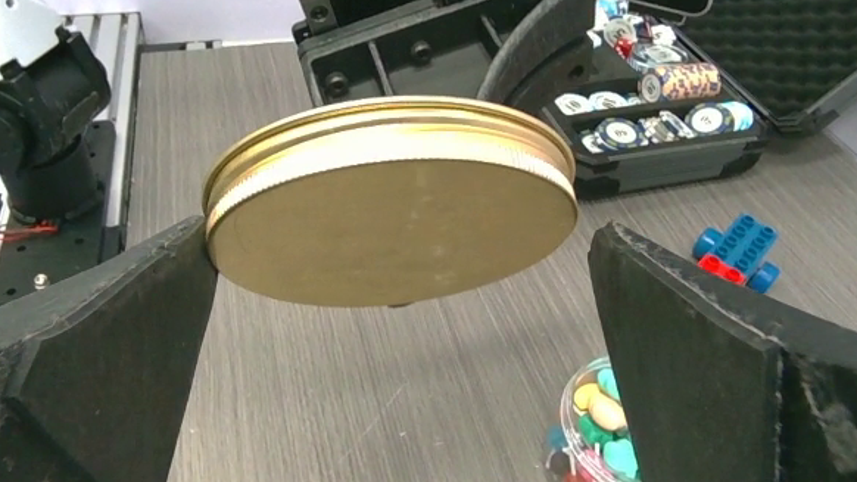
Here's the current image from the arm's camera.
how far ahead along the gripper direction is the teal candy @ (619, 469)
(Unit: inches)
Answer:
0.5 in more.
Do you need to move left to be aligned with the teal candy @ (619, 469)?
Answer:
no
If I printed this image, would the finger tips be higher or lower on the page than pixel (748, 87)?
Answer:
In the image, the finger tips appear lower than pixel (748, 87).
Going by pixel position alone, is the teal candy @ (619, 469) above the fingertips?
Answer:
No.
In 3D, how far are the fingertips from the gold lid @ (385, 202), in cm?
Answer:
The gap is 2.8 cm.
